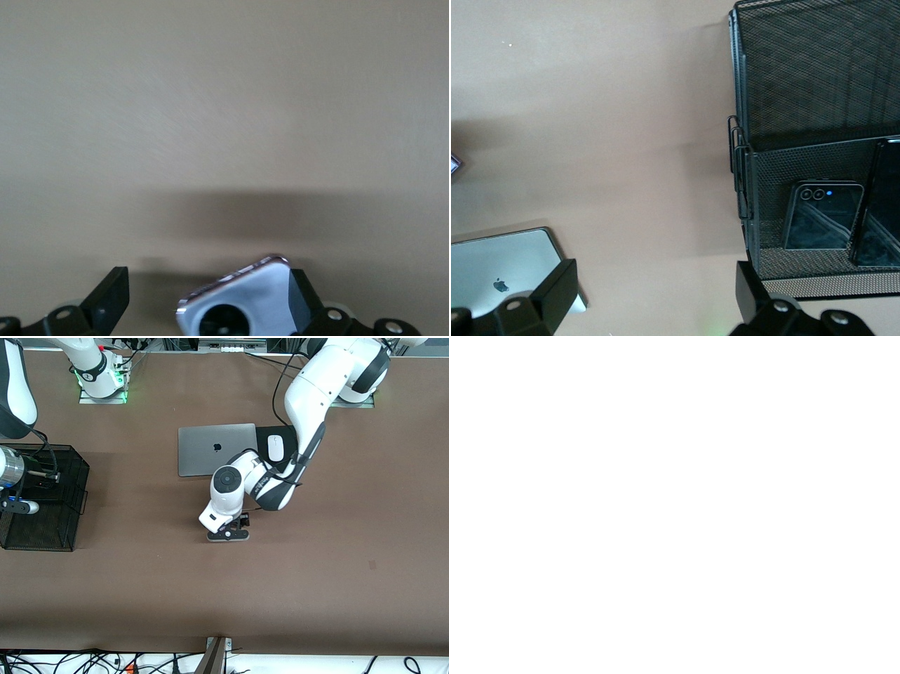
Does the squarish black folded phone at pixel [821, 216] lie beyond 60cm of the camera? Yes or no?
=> No
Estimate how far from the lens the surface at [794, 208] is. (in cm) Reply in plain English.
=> From where the picture was taken, the surface at [794, 208] is about 29.0cm away.
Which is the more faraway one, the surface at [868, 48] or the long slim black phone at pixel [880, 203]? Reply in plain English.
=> Between the surface at [868, 48] and the long slim black phone at pixel [880, 203], the more distant from the lens is the surface at [868, 48].
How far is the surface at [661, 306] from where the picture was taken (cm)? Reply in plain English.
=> Relative to the camera, the surface at [661, 306] sits at a depth of 55.5cm.
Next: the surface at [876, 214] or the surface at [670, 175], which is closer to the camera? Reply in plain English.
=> Depth-wise, of the surface at [876, 214] and the surface at [670, 175], the nearer is the surface at [876, 214].
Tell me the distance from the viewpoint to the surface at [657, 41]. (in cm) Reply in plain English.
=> The camera depth at the surface at [657, 41] is 36.0cm.
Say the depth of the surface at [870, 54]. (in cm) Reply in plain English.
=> The estimated depth of the surface at [870, 54] from the camera is 34.9cm.
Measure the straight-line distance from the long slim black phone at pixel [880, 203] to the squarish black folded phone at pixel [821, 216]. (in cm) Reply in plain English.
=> The 3D distance between the long slim black phone at pixel [880, 203] and the squarish black folded phone at pixel [821, 216] comes to 6.1cm.
